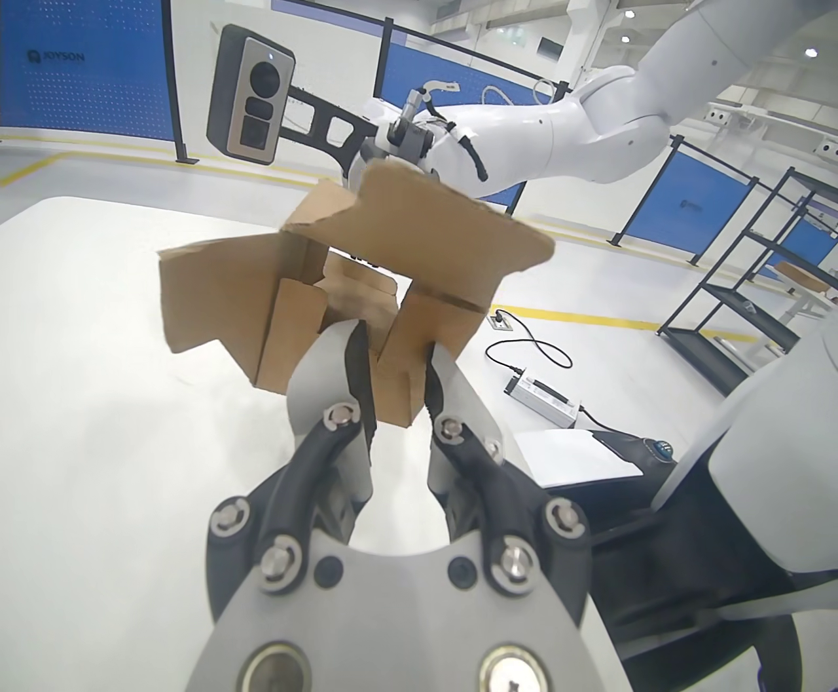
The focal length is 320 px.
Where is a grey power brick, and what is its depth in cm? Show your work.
Location: (540, 393)
Edge pixels: (511, 379), (575, 421)
Span in pixels = sqrt((575 - 511)^2 + (421 - 379)^2) = 77 px
Real span: about 27.5 cm
Distance = focal length * real span / span in pixels = 320 * 27.5 / 77 = 114.3 cm
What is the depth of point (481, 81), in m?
2.295
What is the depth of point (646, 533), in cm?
55.9
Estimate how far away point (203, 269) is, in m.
0.096
